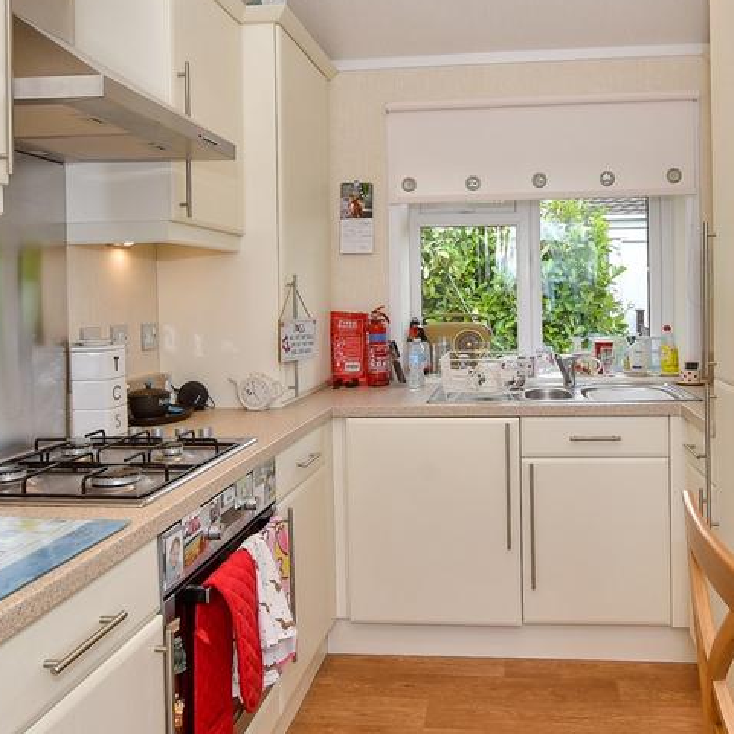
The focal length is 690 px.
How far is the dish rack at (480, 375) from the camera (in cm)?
270.7
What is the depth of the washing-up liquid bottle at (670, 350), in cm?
310.7
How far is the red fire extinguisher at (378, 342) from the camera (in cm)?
299.6
